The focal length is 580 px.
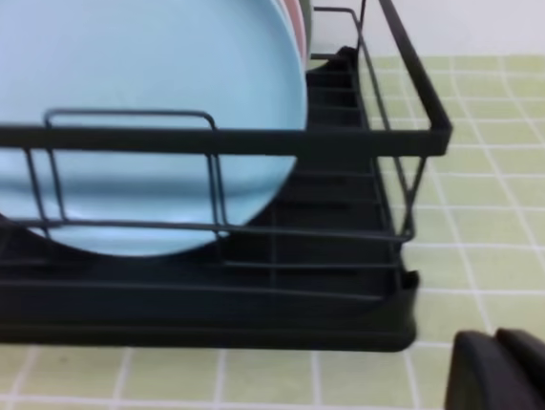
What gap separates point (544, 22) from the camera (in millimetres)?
533

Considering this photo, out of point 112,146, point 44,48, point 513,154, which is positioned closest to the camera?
point 112,146

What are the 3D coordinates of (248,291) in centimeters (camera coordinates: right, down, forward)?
(-1.3, 4.6, 30.5)

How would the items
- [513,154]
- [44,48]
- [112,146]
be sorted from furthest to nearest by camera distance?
1. [513,154]
2. [44,48]
3. [112,146]

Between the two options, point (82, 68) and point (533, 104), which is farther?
point (533, 104)

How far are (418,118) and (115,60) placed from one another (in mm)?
269

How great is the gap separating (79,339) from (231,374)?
0.261 feet

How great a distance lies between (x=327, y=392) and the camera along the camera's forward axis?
278 mm

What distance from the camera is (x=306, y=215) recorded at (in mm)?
356

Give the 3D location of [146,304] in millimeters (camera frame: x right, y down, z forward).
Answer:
(-66, 52, 299)

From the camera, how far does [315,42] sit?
0.543 m

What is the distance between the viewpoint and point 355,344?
0.294m

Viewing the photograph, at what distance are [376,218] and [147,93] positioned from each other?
0.507 feet

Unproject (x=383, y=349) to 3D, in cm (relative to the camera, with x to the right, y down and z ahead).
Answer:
(5.6, 7.3, 29.6)

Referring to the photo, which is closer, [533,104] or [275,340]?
[275,340]

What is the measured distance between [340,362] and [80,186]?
167 mm

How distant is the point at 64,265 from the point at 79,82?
10.1 centimetres

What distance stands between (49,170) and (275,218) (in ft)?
0.431

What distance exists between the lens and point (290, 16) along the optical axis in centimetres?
29.8

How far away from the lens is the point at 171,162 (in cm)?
31.8

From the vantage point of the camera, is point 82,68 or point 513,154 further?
point 513,154

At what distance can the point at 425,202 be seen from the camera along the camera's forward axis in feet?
1.298

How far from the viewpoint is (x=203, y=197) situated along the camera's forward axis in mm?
323
